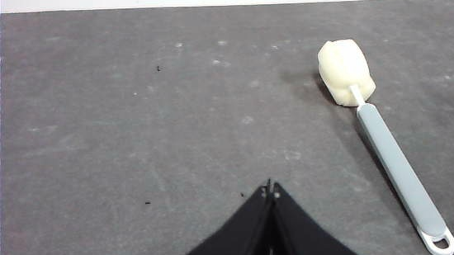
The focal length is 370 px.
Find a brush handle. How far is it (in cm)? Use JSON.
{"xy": [427, 221], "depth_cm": 26.5}
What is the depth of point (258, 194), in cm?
12.0
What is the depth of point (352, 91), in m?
0.399
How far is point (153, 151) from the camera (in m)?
0.338
